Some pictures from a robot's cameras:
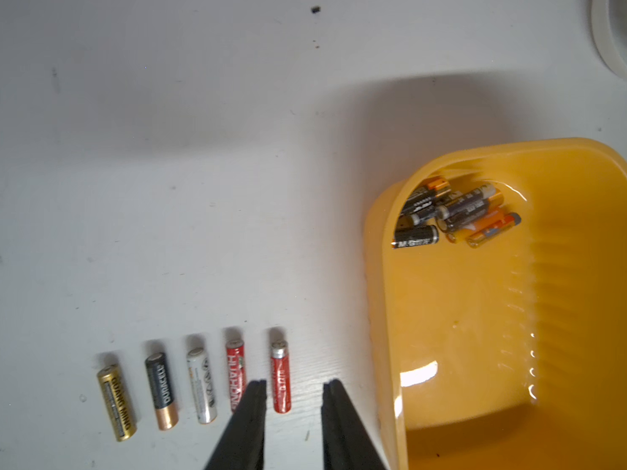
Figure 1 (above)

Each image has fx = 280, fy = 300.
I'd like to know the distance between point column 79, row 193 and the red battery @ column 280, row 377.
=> 18.3 cm.
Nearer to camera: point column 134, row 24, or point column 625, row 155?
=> Point column 134, row 24.
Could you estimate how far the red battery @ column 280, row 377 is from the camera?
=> 20.5 cm.
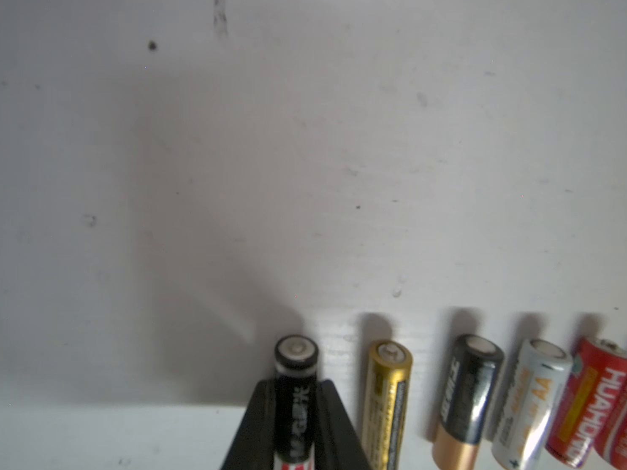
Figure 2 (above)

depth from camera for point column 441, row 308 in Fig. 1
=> 23.3 cm.
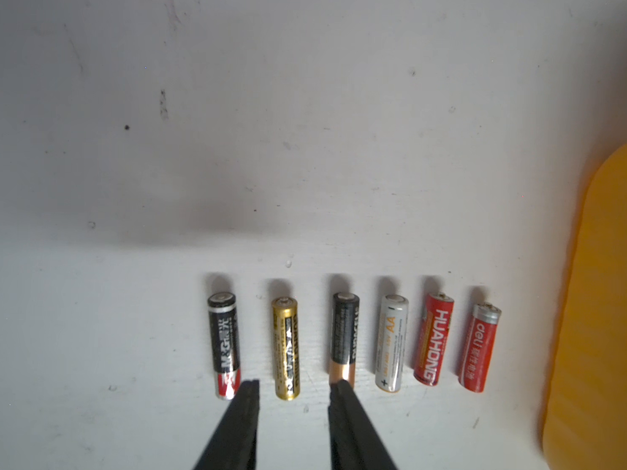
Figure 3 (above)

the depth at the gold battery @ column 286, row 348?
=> 14.1 cm.
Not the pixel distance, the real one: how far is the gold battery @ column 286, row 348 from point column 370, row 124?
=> 11.3 cm.
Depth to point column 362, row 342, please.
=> 16.4 cm.
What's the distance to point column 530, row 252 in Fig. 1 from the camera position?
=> 24.0 cm.
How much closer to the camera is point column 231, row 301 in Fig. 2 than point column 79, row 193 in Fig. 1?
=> 10.0 cm.
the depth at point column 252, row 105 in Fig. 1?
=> 19.8 cm.
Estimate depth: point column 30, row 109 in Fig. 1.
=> 17.4 cm.
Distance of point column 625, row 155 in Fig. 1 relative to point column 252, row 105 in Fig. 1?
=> 30.7 cm.
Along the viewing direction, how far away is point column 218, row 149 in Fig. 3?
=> 13.0 cm.
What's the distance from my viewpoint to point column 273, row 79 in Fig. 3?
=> 13.1 cm.
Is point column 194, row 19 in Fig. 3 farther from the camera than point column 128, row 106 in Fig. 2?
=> Yes.
